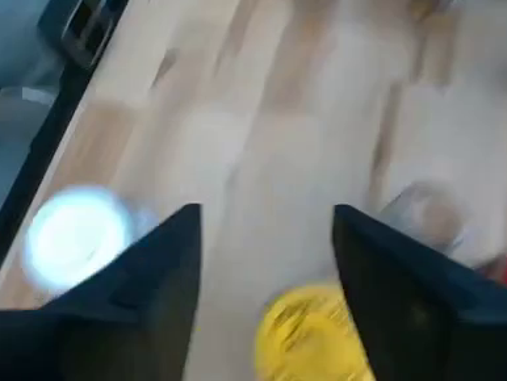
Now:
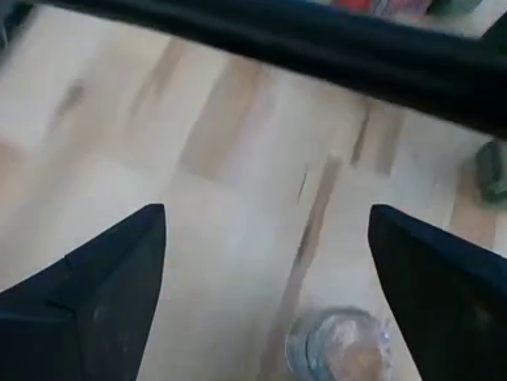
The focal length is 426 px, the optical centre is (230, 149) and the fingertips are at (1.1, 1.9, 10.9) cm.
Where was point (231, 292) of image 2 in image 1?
[321, 196]
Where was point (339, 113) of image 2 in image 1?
[396, 43]
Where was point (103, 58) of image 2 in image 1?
[185, 28]
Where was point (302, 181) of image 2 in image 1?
[372, 101]
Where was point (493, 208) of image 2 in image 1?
out of view
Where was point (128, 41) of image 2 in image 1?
[203, 12]
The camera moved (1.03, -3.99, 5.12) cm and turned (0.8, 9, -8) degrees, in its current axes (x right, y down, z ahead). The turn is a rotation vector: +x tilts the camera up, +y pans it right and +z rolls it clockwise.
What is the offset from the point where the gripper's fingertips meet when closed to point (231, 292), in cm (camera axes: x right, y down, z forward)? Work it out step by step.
Match in image 1: (321, 196)
Lens distortion: small
Without the rotation = (321, 196) rotated by (-0.8, -9, 8) degrees = (245, 208)
Disparity in y = 208 - 292 = -84 px
Pixels from centre = 208 - 149 = 59 px
Depth = (focal length * move down - pixels from centre * move ahead) / disparity = (426 * (-3.99) - 59 * 5.12) / (-84) = (-1699.74 - 302.08) / (-84) = -2001.82 / (-84) = 23.8 cm
Right of the camera = (x - centre x) * depth / focal length = (231 - 230) * 23.8 / 426 = 0.1 cm
Down from the camera = (y - centre y) * depth / focal length = (292 - 149) * 23.8 / 426 = 8.0 cm
From the fingertips = (right, down, depth) - fingertips = (0.1, 8.0, 23.8) - (1.1, 1.9, 10.9) = (-1.0, 6.1, 12.9) cm
If I closed now, would that point be between the fingertips? no
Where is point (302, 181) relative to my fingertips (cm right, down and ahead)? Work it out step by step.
Match in image 1: (372, 101)
Lens distortion: small
Without the rotation = (372, 101) rotated by (-0.8, -9, 8) degrees = (305, 124)
Disparity in y = 124 - 181 = -57 px
Pixels from centre = 124 - 149 = -25 px
Depth = (focal length * move down - pixels from centre * move ahead) / disparity = (426 * (-3.99) - (-25) * 5.12) / (-57) = (-1699.74 - (-128)) / (-57) = -1571.74 / (-57) = 27.6 cm
Right of the camera = (x - centre x) * depth / focal length = (302 - 230) * 27.6 / 426 = 4.7 cm
Down from the camera = (y - centre y) * depth / focal length = (181 - 149) * 27.6 / 426 = 2.1 cm
From the fingertips = (right, down, depth) - fingertips = (4.7, 2.1, 27.6) - (1.1, 1.9, 10.9) = (3.6, 0.2, 16.7) cm
If I closed now, would that point be between the fingertips? no
